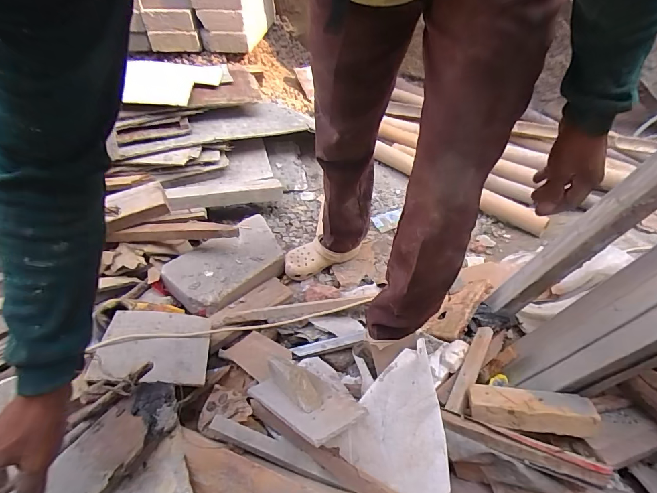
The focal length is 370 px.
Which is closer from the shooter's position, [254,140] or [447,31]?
[447,31]

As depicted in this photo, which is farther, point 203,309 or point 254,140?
point 254,140

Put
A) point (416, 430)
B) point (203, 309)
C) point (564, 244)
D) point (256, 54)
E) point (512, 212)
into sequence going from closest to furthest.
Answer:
point (416, 430), point (564, 244), point (203, 309), point (512, 212), point (256, 54)

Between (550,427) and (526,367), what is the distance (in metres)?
0.112

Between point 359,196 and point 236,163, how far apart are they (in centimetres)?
53.0

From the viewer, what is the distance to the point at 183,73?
3.897ft

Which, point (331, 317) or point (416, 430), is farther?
point (331, 317)

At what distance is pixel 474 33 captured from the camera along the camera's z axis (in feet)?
1.372

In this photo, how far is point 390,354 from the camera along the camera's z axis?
0.560m

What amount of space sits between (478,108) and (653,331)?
0.399 metres

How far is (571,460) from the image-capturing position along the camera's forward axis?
0.523 m

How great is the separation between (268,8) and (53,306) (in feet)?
5.704

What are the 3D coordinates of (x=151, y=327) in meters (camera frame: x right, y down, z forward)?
(-0.366, 0.166, 0.767)

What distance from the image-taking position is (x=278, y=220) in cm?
120.3

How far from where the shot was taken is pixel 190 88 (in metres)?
1.199

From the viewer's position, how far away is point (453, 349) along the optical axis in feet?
2.609

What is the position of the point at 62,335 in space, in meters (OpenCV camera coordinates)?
(-0.264, 0.088, 0.369)

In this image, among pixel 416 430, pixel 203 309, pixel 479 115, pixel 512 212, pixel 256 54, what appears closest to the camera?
pixel 479 115

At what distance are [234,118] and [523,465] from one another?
1192mm

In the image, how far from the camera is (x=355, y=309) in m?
0.969

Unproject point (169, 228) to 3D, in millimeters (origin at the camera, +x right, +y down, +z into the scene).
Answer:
(-431, -50, 1011)

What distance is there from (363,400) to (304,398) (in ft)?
0.301

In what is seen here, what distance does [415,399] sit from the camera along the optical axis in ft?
1.757
